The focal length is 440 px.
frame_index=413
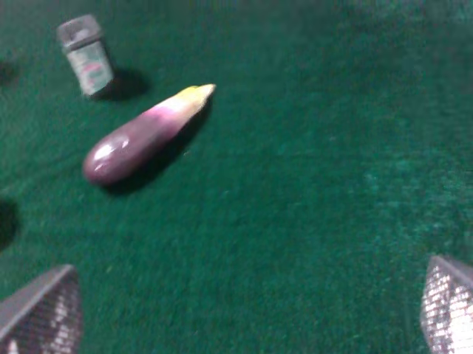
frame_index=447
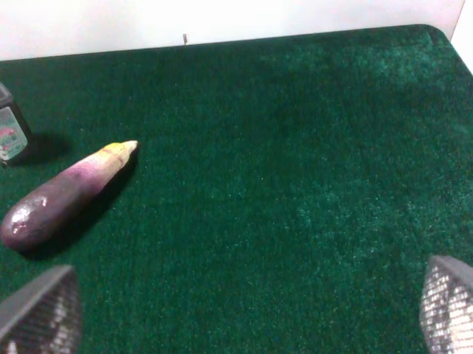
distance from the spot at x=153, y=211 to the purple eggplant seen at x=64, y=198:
9 cm
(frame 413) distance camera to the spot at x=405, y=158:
47 cm
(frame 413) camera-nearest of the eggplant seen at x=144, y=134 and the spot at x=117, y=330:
The spot at x=117, y=330
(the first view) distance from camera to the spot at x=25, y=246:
45 cm
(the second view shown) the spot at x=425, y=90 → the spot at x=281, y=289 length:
34 cm
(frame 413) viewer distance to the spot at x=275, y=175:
47 cm
